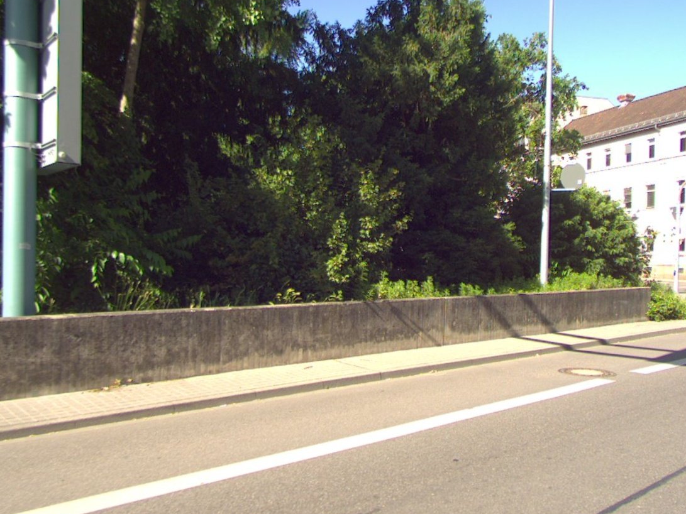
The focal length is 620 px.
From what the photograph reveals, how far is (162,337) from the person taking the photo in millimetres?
7199

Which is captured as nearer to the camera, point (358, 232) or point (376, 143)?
point (358, 232)

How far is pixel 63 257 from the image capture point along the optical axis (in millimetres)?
7900

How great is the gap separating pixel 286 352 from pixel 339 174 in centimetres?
451

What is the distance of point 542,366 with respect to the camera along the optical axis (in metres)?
9.38

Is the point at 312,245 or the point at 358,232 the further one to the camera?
the point at 358,232

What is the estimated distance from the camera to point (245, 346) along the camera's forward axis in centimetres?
797

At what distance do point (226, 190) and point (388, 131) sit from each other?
4.16 m

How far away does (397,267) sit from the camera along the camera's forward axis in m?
13.0

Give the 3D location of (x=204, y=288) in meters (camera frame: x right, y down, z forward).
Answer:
(-2.11, 0.45, 9.37)

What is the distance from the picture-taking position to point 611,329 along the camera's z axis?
44.7 feet

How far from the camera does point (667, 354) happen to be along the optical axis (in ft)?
35.5

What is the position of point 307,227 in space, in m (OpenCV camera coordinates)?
(-0.59, -0.47, 10.27)

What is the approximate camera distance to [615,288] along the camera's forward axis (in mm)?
14981

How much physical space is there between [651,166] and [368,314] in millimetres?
50690

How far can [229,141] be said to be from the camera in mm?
13808

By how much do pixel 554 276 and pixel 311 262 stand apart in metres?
7.06

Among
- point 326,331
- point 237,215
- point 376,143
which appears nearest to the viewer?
point 326,331

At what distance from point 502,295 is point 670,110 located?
48435 mm

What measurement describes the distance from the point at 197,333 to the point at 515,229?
11.4 m

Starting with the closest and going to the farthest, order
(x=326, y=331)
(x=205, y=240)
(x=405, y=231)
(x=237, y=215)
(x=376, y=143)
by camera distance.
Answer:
(x=326, y=331), (x=205, y=240), (x=237, y=215), (x=376, y=143), (x=405, y=231)

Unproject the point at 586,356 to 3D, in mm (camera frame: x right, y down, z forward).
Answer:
(3963, 1571, 10383)

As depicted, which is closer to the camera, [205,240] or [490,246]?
[205,240]
